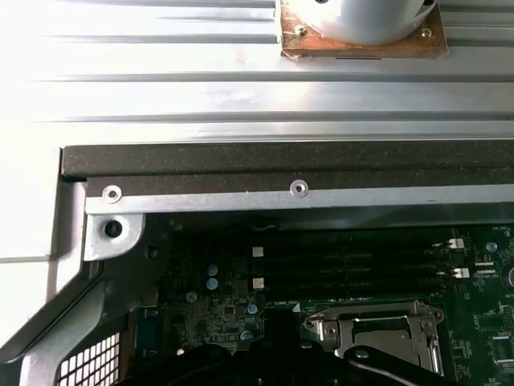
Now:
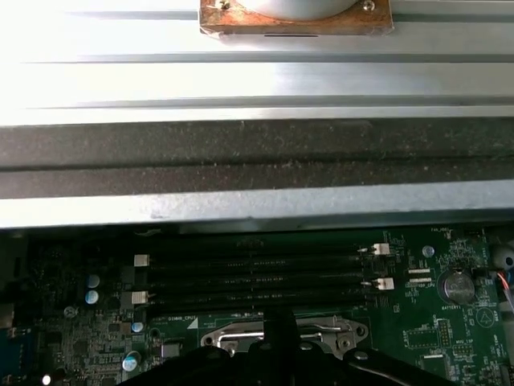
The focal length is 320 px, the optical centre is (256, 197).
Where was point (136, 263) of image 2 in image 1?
[255, 254]
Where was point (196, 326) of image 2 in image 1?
[298, 310]
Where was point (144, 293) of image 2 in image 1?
[262, 279]
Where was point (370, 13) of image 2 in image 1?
[428, 39]
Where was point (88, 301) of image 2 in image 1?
[209, 287]
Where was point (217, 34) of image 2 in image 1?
[296, 56]
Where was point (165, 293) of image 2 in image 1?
[271, 281]
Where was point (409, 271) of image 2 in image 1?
[475, 264]
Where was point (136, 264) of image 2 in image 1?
[254, 254]
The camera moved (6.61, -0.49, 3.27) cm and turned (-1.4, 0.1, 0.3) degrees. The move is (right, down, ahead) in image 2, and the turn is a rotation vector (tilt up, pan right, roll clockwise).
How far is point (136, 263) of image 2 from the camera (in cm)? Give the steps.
In image 1: (255, 254)
Lens distortion: small
Without the rotation = (255, 254) rotated by (1.4, -0.1, -0.3) degrees = (255, 246)
Shift in x = 255 - 136 = 119 px
Pixels from centre = 255 - 256 = -1 px
Depth = (focal length * move right - pixels from centre * move ahead) / shift = (320 * 6.61 - (-1) * 3.27) / 119 = (2115.2 - (-3.27)) / 119 = 2118.47 / 119 = 17.8 cm
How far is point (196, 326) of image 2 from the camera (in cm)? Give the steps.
In image 1: (298, 310)
Lens distortion: small
Without the rotation = (298, 310) rotated by (1.4, -0.1, -0.3) degrees = (298, 301)
Shift in x = 298 - 196 = 102 px
Pixels from centre = 298 - 256 = 42 px
Depth = (focal length * move right - pixels from centre * move ahead) / shift = (320 * 6.61 - 42 * 3.27) / 102 = (2115.2 - 137.34) / 102 = 1977.86 / 102 = 19.4 cm
